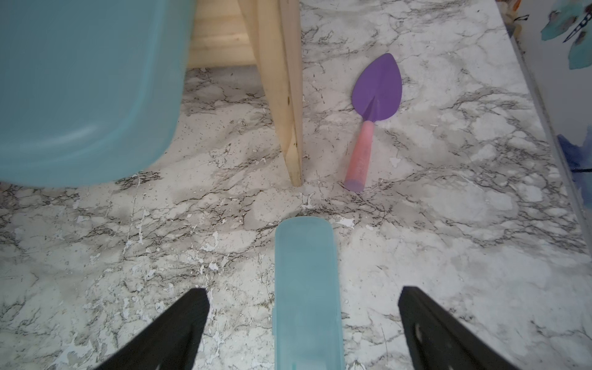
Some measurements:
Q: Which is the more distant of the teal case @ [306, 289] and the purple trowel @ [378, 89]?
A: The purple trowel.
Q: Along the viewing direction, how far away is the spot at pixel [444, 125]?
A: Approximately 0.306 meters.
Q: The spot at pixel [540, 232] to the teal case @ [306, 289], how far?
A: Approximately 0.302 meters.
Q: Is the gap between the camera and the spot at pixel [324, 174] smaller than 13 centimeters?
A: No.
